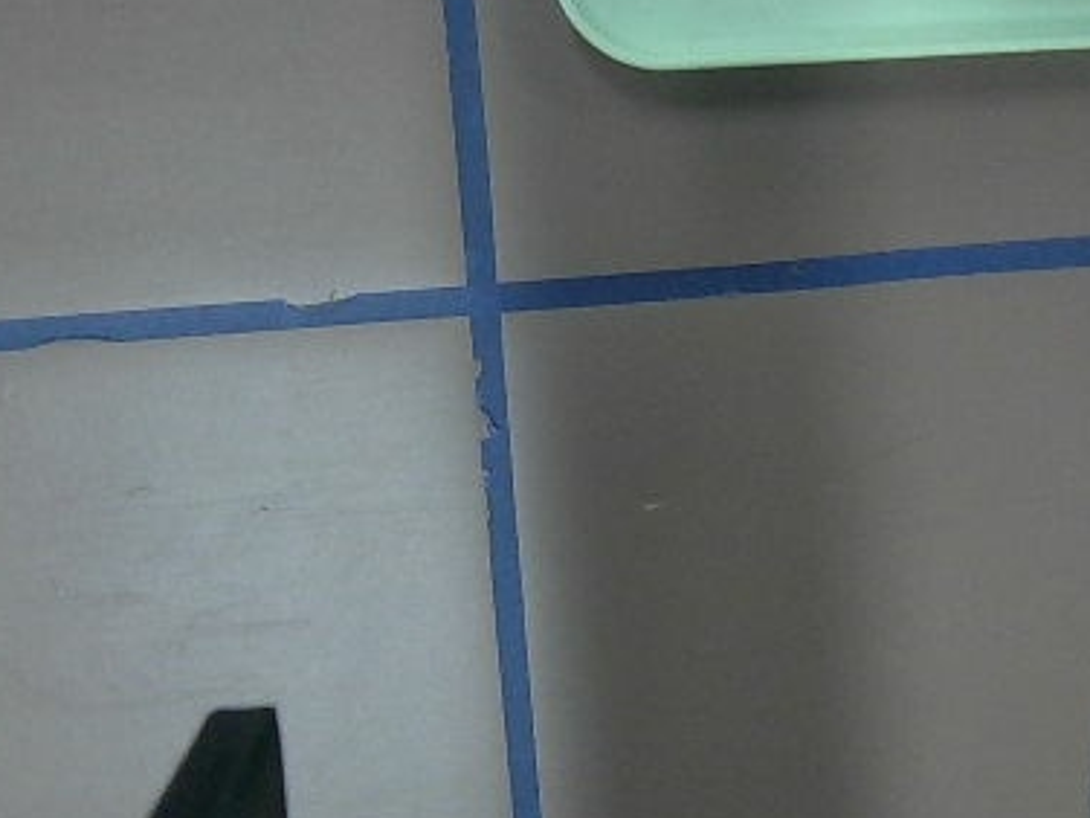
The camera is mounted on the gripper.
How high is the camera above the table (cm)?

43.7 cm

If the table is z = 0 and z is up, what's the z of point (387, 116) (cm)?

0.0 cm

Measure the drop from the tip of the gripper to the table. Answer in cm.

28.9 cm

